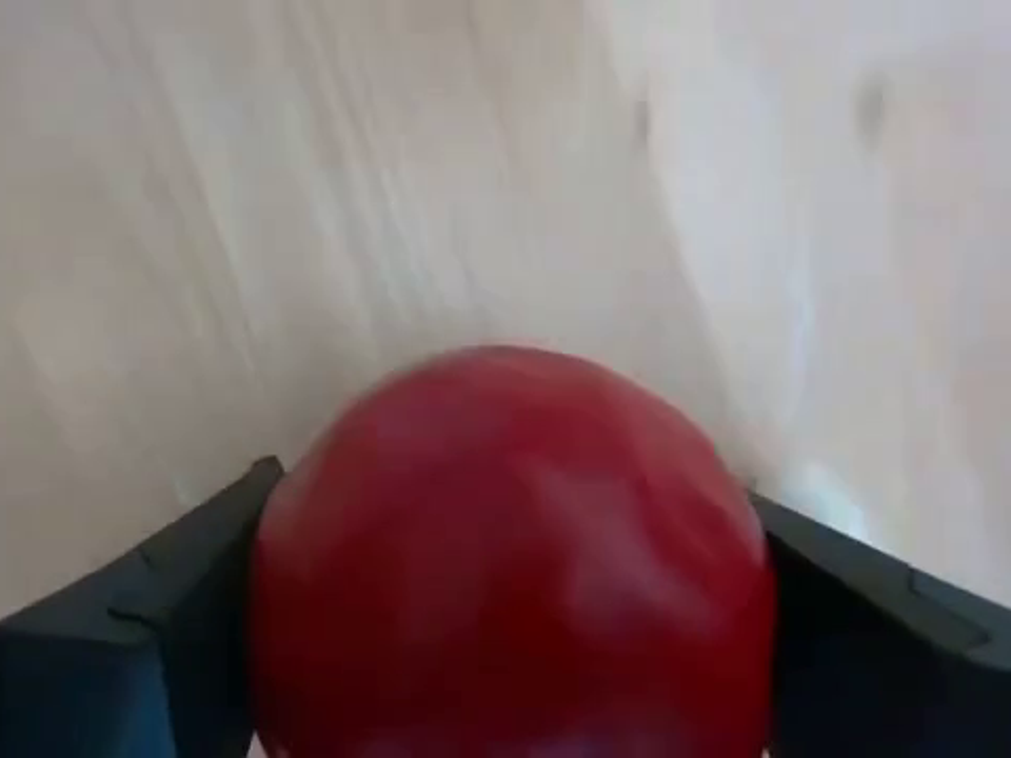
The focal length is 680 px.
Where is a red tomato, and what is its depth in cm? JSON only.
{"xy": [512, 609], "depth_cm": 6.3}
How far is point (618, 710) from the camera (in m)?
0.06
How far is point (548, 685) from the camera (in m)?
0.06
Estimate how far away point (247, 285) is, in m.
0.15
